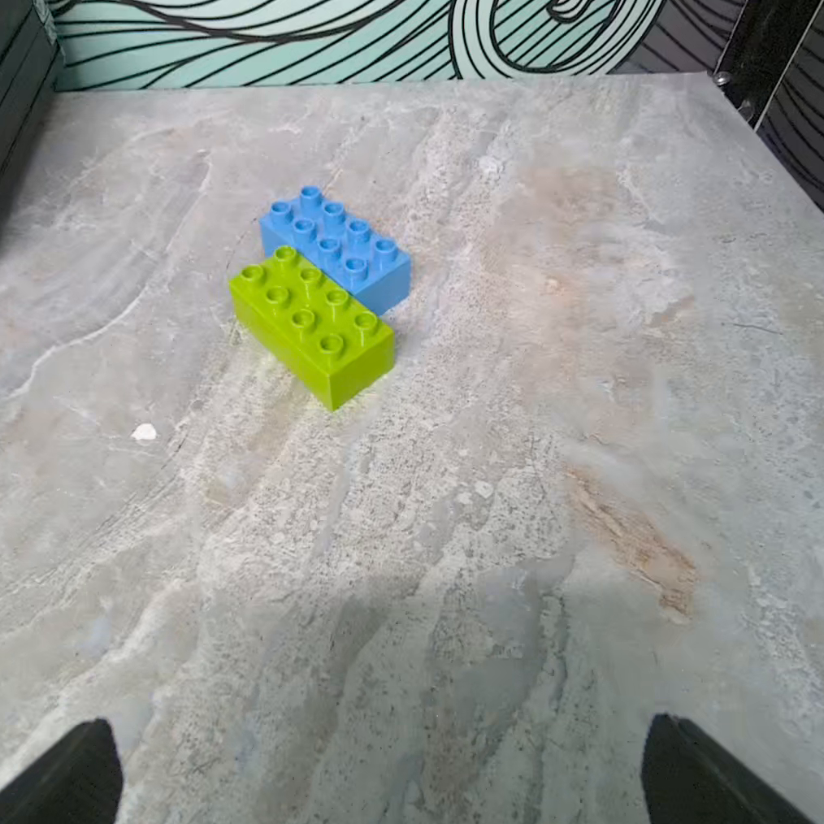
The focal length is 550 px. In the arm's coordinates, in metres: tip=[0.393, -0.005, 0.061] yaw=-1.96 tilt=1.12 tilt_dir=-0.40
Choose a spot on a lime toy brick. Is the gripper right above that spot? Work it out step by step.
Lime toy brick: at (320, 331)
Going straight down, the gripper lands at: (362, 799)
Offset right in the image ≈ -0.019 m
Offset up in the image ≈ 0.143 m
Image right, in the arm's axes = (cos(yaw), sin(yaw)) = (cos(-1.96), sin(-1.96)) = (-0.379, -0.925)
Image up, in the arm's axes = (-sin(yaw), cos(yaw)) = (0.925, -0.379)
Move = offset right · image right + offset up · image up = -0.019 · (-0.379, -0.925) + 0.143 · (0.925, -0.379) = (0.139, -0.037) m
Target = tip + move = (0.393, -0.005) + (0.139, -0.037) = (0.532, -0.042) m
Distance to move = √(0.139² + (-0.037)²) = 0.144 m
Lined up (within 0.02 m)? 0.144 ≥ 0.02, so no
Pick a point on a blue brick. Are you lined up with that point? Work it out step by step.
Blue brick: at (310, 223)
Going straight down, the gripper lands at: (362, 799)
Offset right in the image ≈ -0.026 m
Offset up in the image ≈ 0.202 m
Image right, in the arm's axes = (cos(yaw), sin(yaw)) = (cos(-1.96), sin(-1.96)) = (-0.379, -0.925)
Image up, in the arm's axes = (-sin(yaw), cos(yaw)) = (0.925, -0.379)
Move = offset right · image right + offset up · image up = -0.026 · (-0.379, -0.925) + 0.202 · (0.925, -0.379) = (0.197, -0.053) m
Target = tip + move = (0.393, -0.005) + (0.197, -0.053) = (0.590, -0.058) m
Distance to move = √(0.197² + (-0.053)²) = 0.204 m
Lined up (within 0.02 m)? 0.204 ≥ 0.02, so no
